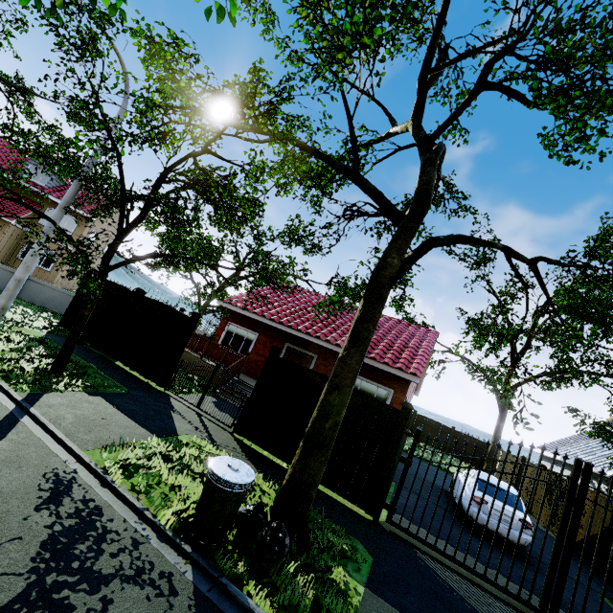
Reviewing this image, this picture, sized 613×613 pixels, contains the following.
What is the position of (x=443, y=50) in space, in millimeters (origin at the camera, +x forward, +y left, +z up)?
(8484, -3805, 7092)

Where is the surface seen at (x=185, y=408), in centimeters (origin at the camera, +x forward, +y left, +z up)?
(894, 353, -297)

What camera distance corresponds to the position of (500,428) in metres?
20.3

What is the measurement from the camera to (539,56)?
6.43m

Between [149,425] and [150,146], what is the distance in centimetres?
628

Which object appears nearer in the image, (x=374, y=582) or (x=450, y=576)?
(x=374, y=582)

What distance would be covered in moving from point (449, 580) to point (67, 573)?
6.13 meters

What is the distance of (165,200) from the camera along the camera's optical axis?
7.29 metres

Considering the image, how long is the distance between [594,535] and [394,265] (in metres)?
12.8

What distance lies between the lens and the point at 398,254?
5973 millimetres

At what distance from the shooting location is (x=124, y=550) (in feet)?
11.3

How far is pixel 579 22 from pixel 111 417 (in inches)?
478

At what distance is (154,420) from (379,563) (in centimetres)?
542

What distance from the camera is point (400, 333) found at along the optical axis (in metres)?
16.1

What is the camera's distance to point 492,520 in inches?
331

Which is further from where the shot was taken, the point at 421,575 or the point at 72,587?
the point at 421,575

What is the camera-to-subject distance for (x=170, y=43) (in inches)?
248

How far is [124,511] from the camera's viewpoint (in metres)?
4.06

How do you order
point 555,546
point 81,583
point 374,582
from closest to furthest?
point 81,583, point 374,582, point 555,546

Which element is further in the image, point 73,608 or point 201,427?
point 201,427

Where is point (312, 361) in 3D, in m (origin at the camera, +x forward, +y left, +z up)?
(14.13, -0.29, -2.54)

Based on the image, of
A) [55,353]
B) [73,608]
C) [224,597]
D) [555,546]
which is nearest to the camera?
[73,608]

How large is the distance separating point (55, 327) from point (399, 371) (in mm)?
13680
